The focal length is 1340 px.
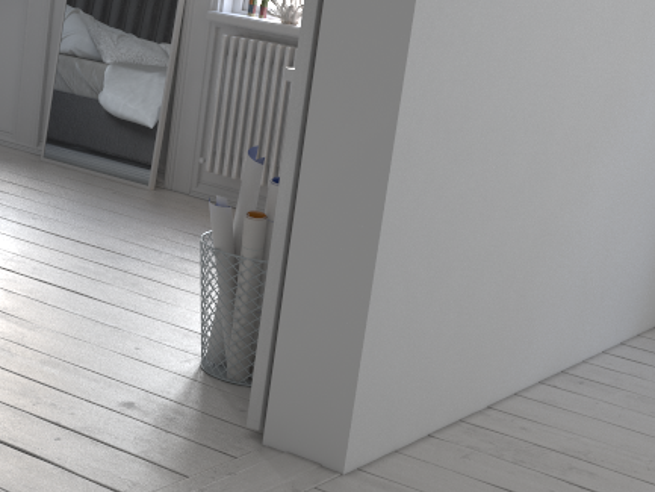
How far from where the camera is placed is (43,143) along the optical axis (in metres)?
6.49

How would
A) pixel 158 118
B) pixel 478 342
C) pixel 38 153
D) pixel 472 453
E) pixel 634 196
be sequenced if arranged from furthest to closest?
pixel 38 153, pixel 158 118, pixel 634 196, pixel 478 342, pixel 472 453

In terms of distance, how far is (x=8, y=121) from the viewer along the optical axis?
6.60 meters

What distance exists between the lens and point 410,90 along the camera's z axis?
2862 millimetres

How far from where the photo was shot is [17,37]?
21.4ft

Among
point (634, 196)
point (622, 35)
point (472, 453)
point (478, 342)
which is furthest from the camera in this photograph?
point (634, 196)

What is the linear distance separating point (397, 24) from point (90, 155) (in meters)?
3.58

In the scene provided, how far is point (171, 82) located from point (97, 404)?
3.02 metres

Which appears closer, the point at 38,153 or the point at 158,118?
the point at 158,118

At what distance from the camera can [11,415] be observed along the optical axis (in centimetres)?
308

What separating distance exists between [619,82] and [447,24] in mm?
1161

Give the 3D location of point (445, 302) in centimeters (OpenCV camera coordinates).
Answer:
(29, 14, 326)

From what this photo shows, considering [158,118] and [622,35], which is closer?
[622,35]

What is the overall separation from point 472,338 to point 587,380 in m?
0.73

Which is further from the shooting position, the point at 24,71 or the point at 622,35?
the point at 24,71

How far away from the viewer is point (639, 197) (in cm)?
433

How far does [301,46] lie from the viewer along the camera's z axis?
296cm

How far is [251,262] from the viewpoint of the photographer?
11.2ft

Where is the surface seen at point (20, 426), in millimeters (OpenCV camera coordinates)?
(-692, 406, 3025)

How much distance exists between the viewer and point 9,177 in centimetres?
582

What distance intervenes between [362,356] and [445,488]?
362mm

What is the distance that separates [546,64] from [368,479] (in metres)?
1.18

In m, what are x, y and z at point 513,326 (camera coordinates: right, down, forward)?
(0.51, 0.22, 3.67)
